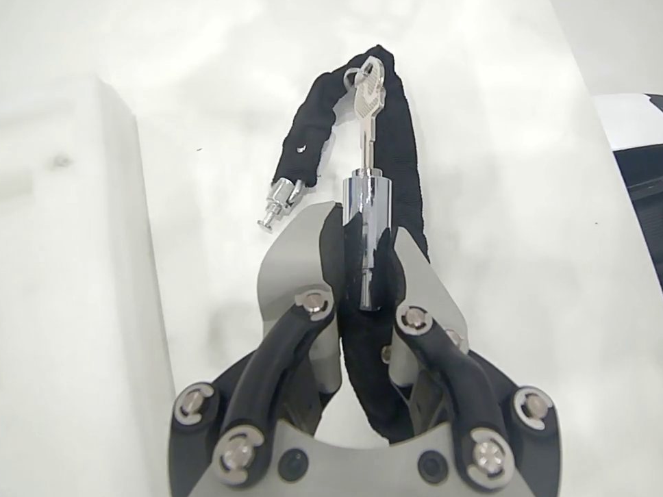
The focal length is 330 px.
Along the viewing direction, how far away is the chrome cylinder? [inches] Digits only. 4.8
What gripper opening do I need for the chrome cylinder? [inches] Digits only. 0.6
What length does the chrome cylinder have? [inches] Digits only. 2.0
